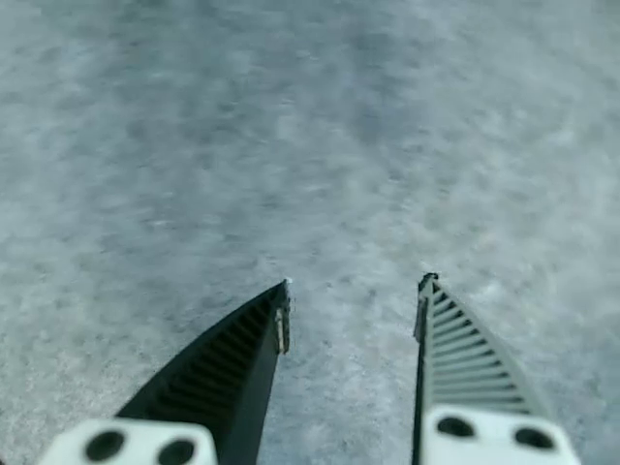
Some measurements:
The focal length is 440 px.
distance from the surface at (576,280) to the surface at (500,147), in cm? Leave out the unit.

6.3

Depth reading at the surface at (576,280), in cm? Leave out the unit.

17.5

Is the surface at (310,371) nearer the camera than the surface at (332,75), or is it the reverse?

surface at (332,75)

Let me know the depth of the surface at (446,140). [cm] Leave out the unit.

16.1

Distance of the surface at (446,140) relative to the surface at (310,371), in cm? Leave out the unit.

10.7

